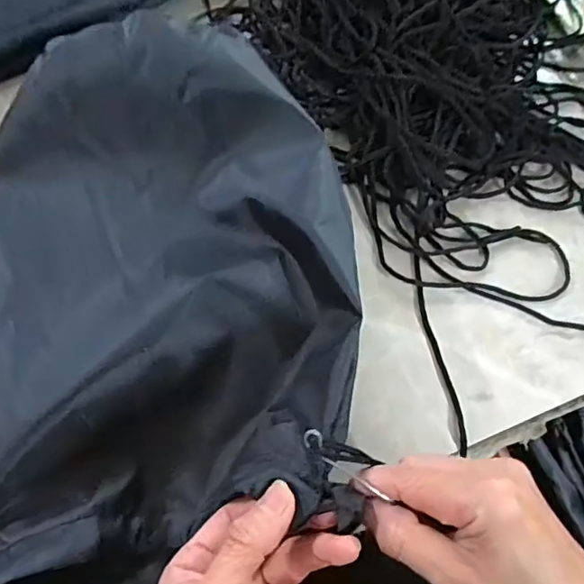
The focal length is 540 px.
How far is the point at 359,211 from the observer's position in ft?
1.45

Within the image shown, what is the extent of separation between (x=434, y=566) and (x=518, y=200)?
12.85 inches

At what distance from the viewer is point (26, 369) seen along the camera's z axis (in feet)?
1.10

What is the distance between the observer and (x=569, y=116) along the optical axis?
0.49 metres

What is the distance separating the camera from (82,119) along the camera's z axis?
41.8 cm

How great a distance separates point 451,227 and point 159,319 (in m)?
0.23

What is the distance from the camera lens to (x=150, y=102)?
0.42 metres

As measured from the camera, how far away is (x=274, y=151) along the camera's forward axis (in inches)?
15.65

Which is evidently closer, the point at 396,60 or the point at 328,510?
the point at 328,510

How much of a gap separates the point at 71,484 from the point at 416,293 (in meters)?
0.27

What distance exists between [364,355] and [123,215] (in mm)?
195

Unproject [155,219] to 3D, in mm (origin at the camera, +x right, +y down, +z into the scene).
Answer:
(-94, -48, 392)

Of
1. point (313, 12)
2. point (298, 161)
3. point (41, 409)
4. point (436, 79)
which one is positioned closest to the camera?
point (41, 409)

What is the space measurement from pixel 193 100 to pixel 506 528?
347 millimetres

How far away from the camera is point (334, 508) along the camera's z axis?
23.6 centimetres

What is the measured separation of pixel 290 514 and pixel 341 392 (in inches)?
2.76

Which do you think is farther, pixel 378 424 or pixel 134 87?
pixel 134 87

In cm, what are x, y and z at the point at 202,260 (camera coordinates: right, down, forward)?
(-5.9, -1.9, 36.8)

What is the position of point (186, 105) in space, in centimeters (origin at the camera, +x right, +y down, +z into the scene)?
(-7.5, -13.0, 41.4)

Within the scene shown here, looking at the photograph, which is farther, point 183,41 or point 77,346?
point 183,41

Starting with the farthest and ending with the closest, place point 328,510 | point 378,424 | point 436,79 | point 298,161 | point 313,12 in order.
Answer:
point 313,12, point 436,79, point 298,161, point 378,424, point 328,510

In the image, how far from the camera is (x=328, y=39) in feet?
1.64

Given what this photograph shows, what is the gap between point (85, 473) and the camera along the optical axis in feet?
1.03
